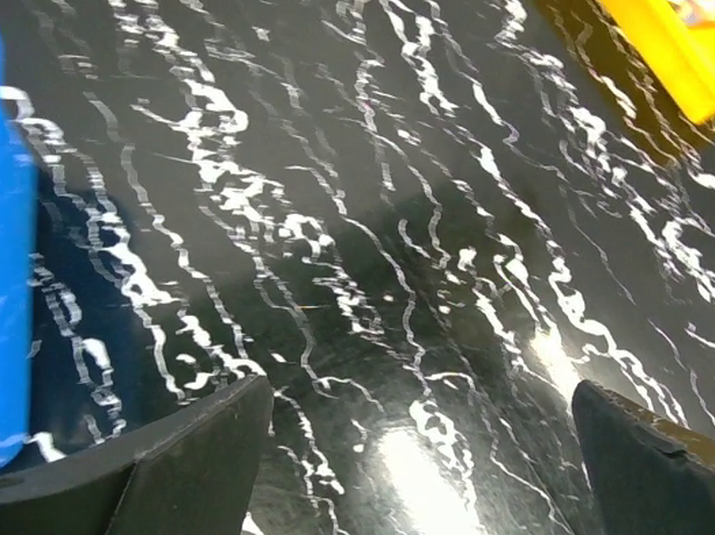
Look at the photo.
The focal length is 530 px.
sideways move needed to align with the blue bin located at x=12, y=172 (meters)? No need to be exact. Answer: 0.32 m to the left.
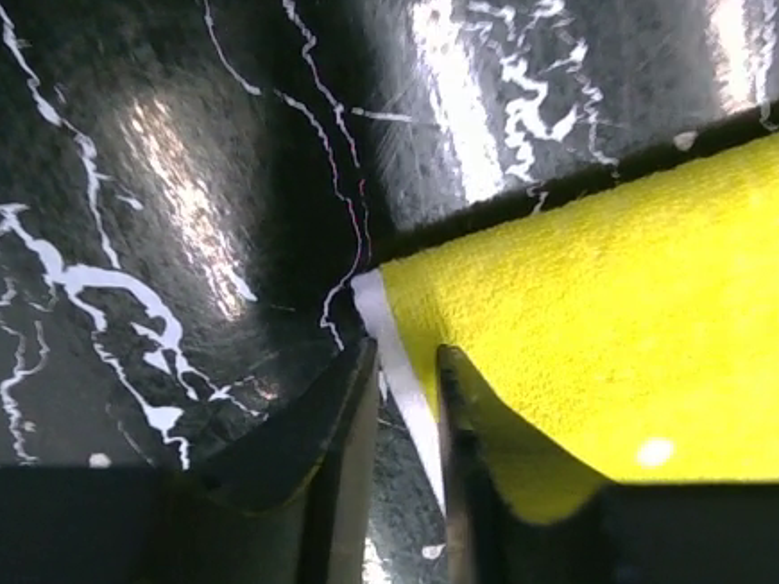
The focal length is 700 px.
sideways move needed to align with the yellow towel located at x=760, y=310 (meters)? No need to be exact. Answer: 0.08 m to the right.
